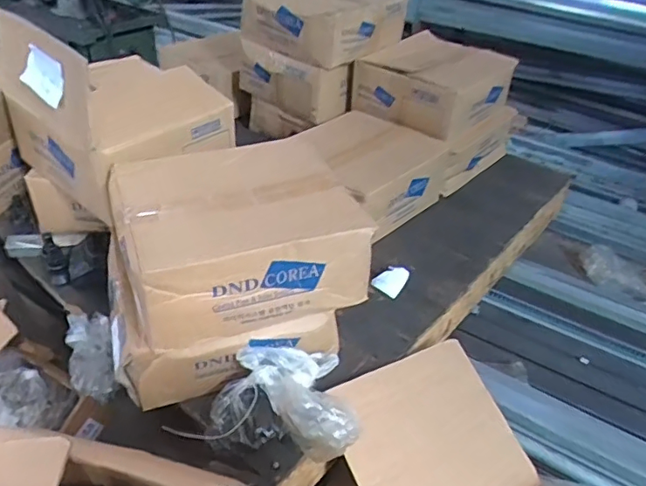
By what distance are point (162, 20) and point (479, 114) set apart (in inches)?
52.86

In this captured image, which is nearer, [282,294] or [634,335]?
[282,294]

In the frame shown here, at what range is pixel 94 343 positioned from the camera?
87.5cm

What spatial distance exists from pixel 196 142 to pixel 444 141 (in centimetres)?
57.6

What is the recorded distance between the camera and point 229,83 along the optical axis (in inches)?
60.25

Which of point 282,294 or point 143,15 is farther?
point 143,15

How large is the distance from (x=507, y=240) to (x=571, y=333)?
228mm

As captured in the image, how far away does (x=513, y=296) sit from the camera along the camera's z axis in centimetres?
122.7

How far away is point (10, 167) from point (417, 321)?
84.9 centimetres

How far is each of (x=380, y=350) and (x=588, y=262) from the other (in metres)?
0.855

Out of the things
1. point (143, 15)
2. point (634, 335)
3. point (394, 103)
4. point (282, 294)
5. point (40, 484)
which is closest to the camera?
point (40, 484)

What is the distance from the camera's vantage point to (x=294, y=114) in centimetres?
140.9

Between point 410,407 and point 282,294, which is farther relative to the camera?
point 410,407

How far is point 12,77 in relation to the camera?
0.910 meters

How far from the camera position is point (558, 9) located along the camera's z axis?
2035mm

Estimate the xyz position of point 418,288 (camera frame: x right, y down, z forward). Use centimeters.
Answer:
(18.3, 8.6, 105.0)

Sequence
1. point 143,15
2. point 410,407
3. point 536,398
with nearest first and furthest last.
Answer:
point 410,407 < point 536,398 < point 143,15

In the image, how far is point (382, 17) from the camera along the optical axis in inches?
53.72

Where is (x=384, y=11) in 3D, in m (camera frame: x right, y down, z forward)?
(0.152, -0.571, 1.359)

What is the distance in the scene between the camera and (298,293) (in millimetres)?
740

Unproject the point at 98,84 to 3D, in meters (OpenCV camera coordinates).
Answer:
(-0.412, -0.290, 1.006)

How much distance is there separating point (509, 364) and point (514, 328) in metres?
0.110

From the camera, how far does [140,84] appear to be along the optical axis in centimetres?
102.8
